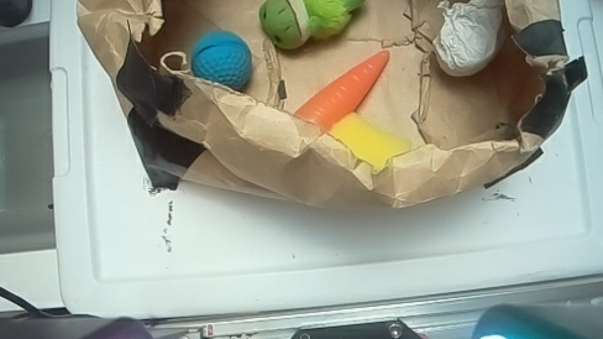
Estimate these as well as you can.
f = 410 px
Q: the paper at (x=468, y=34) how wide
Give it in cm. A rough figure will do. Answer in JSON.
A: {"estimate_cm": 4}
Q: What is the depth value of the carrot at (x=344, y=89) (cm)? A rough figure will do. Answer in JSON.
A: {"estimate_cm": 29}
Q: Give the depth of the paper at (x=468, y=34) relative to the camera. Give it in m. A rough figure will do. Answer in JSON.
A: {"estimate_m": 0.25}
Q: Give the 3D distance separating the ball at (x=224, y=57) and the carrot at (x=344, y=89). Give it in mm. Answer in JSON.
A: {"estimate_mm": 86}
